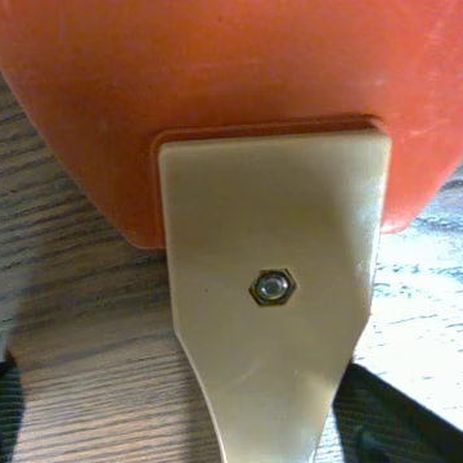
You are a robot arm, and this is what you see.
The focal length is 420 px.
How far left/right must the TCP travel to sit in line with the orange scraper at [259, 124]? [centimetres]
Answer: 1.3 centimetres to the right
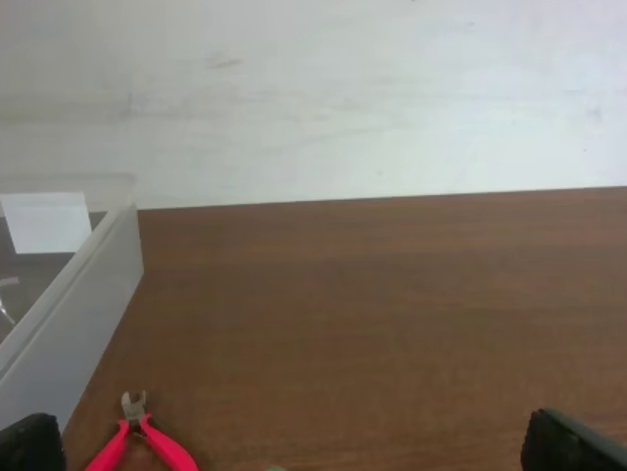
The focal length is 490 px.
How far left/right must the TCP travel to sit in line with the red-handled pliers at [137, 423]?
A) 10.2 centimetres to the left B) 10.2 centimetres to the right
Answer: A
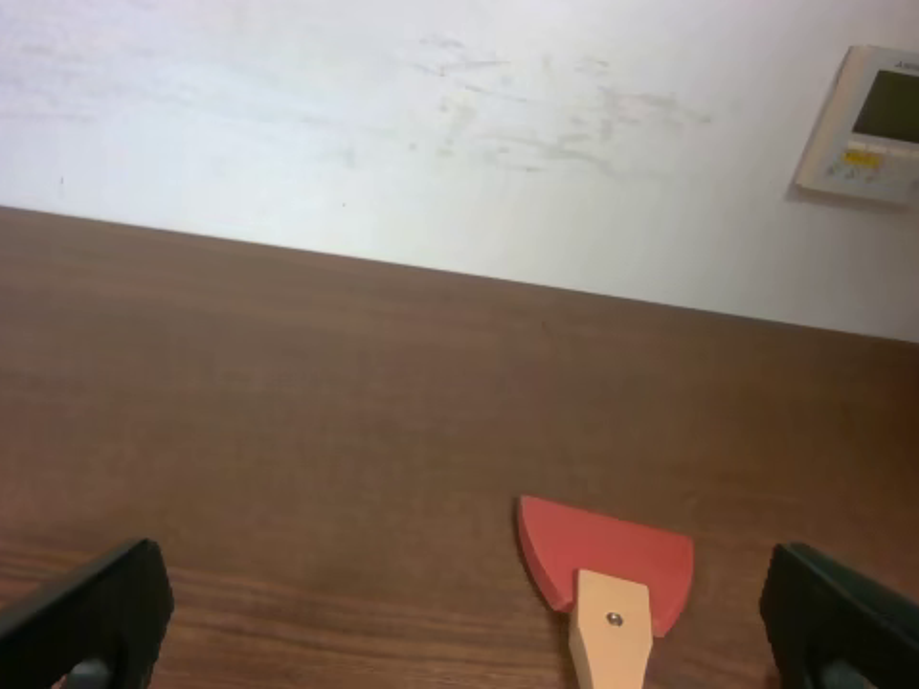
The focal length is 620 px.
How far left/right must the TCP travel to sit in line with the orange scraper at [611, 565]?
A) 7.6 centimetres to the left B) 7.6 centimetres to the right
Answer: B
